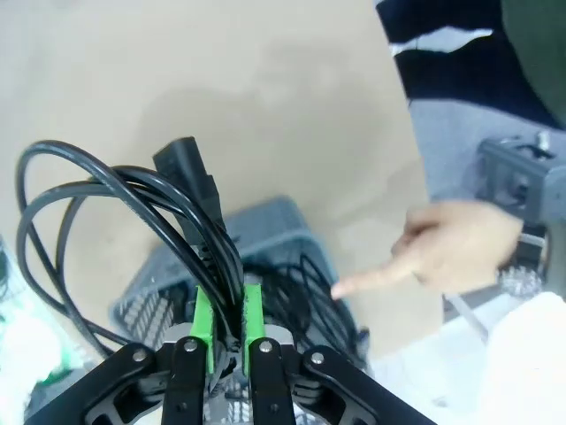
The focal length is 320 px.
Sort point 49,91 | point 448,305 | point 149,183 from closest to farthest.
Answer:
1. point 149,183
2. point 49,91
3. point 448,305

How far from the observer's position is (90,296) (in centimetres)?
40.6

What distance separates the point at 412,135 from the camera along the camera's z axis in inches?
14.37

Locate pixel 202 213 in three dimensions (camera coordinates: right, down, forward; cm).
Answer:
(-3.2, -0.3, 12.3)

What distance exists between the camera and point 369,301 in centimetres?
45.4

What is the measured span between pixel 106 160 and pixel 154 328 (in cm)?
20.5

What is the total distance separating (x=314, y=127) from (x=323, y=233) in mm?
132

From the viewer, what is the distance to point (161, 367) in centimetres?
8.9

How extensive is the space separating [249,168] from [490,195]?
1.389 meters

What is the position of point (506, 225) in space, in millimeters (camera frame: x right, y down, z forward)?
(185, 4, 223)

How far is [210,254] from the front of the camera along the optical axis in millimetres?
130

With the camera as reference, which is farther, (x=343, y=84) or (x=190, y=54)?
(x=343, y=84)

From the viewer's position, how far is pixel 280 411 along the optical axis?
0.071 meters

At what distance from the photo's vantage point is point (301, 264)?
0.408m

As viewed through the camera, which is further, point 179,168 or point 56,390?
point 56,390

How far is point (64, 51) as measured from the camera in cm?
28.0

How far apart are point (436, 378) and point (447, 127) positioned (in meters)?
1.167

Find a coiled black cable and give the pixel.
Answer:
(147, 209)
